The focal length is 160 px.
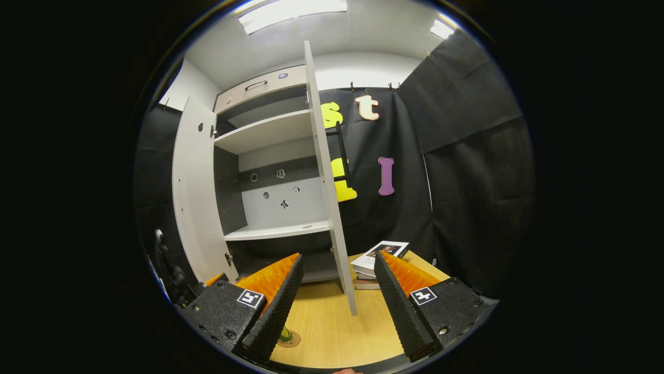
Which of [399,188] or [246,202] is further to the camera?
[399,188]

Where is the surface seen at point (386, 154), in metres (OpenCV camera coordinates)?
(0.383, -0.267, 1.058)

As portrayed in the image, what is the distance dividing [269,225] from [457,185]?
1135 millimetres

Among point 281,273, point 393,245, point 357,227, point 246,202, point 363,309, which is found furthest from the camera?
point 357,227

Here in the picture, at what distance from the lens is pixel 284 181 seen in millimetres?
803

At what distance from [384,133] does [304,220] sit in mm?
873

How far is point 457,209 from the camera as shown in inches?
30.23

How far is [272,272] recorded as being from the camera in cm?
10.2

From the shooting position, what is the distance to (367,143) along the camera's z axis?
3.448ft

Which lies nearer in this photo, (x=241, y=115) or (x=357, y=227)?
(x=241, y=115)

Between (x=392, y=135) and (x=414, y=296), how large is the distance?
120.2 cm

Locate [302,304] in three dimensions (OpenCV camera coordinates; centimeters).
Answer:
(-11.0, 48.2, 41.8)

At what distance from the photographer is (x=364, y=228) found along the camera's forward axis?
1.014m

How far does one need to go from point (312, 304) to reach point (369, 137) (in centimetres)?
113.4

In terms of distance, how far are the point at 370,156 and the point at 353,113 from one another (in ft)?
1.322

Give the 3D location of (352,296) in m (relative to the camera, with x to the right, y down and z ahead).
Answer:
(0.053, 0.323, 0.320)

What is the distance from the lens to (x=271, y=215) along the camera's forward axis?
793 millimetres

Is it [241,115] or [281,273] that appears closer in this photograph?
[281,273]

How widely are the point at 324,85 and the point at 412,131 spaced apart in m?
0.860

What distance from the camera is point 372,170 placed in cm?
104.5

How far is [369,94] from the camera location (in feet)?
3.554

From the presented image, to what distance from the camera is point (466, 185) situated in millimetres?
680

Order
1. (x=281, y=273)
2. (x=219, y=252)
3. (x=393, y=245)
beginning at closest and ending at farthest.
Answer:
(x=281, y=273), (x=219, y=252), (x=393, y=245)
